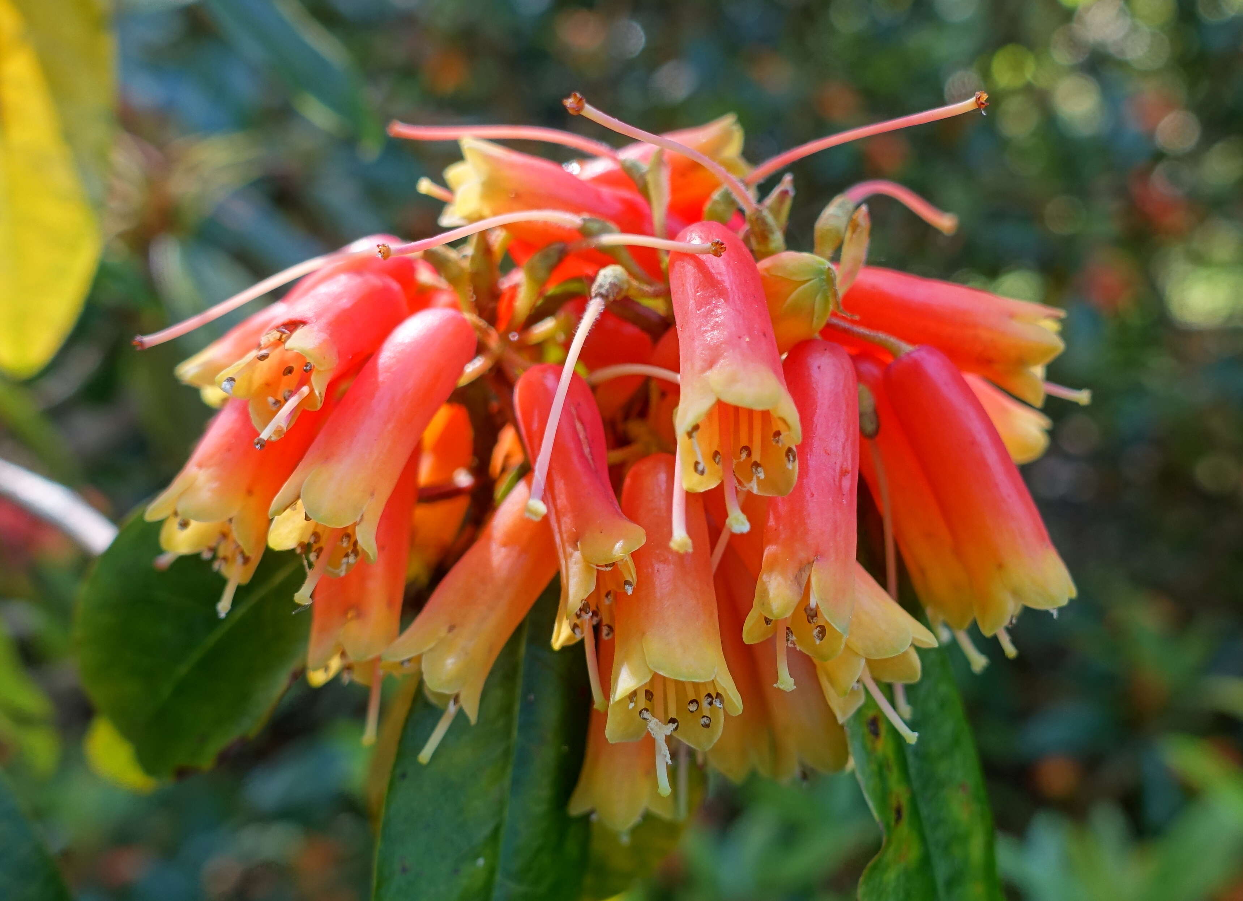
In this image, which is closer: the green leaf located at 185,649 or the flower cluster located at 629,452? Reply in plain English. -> the flower cluster
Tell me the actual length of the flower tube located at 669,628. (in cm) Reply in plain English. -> Around 3.1 cm long.
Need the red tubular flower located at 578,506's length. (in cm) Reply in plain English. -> I'd say 3.1 cm.
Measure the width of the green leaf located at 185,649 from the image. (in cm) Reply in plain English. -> About 2.8 cm.
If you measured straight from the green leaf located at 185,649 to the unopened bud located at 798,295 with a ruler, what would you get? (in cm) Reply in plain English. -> About 8.6 cm, straight-line.
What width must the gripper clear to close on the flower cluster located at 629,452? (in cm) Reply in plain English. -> Just about 8.8 cm.
